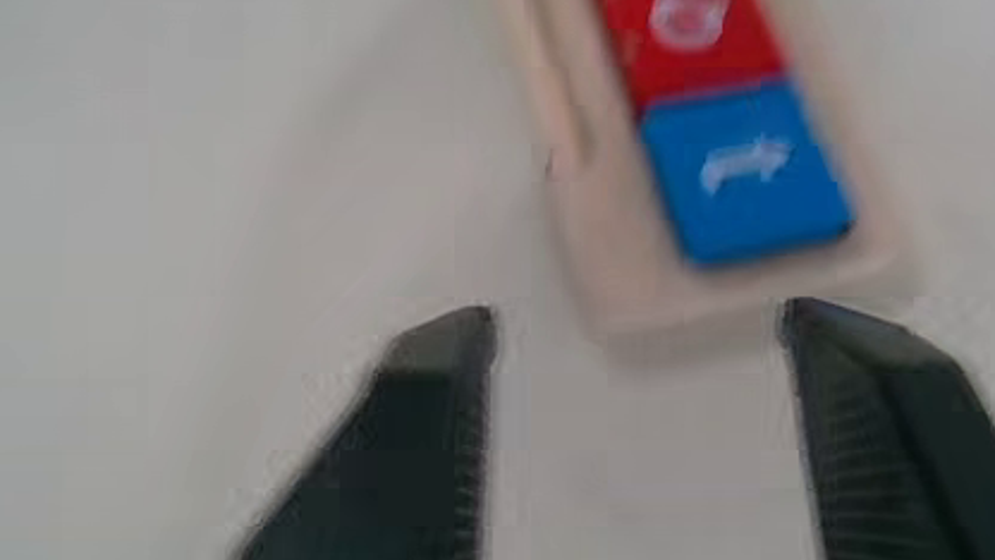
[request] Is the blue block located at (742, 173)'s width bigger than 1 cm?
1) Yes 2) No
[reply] 1
